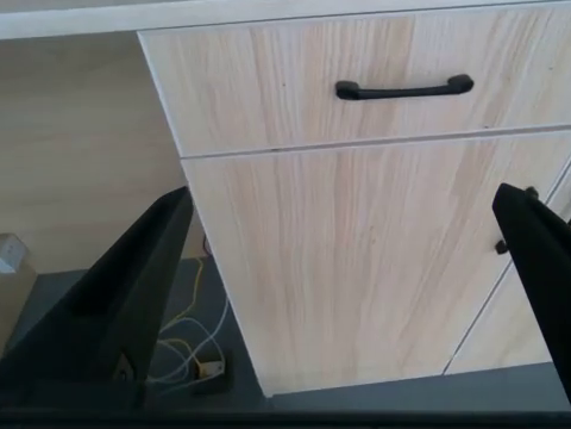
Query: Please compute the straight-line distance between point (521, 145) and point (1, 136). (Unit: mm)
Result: It's about 1047mm.
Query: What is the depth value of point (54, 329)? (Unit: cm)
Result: Roughly 7.3cm.
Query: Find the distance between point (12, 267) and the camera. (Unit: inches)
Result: It's about 47.3in away.
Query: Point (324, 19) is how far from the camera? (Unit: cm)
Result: The depth is 32.4cm.
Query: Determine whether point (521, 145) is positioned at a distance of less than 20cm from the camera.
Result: no
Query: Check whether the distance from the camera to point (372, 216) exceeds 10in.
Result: yes
